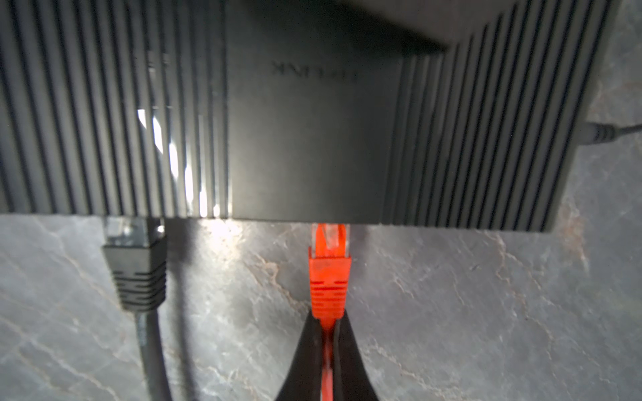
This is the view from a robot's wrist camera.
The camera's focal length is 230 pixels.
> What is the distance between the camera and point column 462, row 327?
Point column 462, row 327 sits about 105mm away.
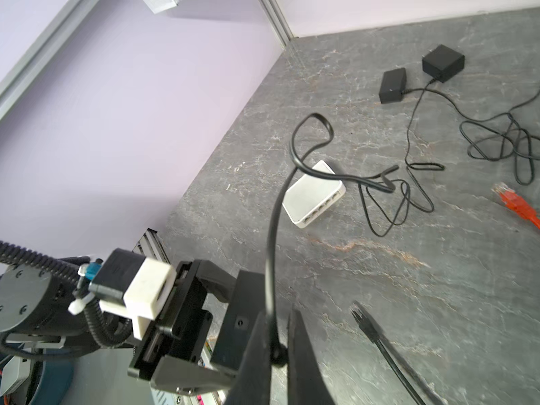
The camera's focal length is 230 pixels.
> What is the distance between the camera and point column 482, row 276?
Point column 482, row 276 sits about 241mm away.
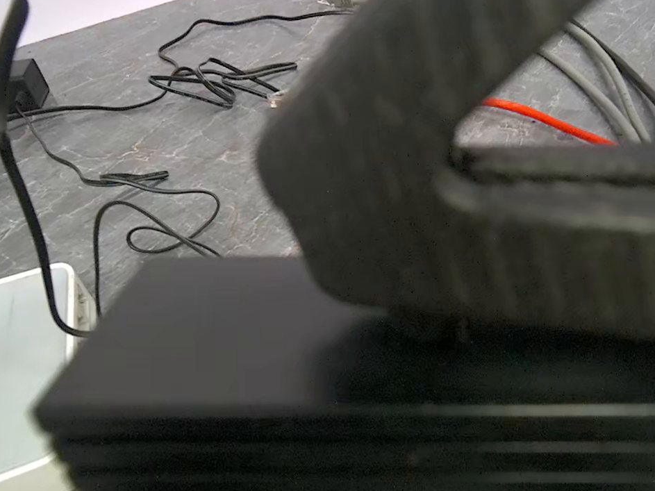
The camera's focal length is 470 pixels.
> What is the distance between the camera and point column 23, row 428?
Point column 23, row 428 sits about 183mm away.
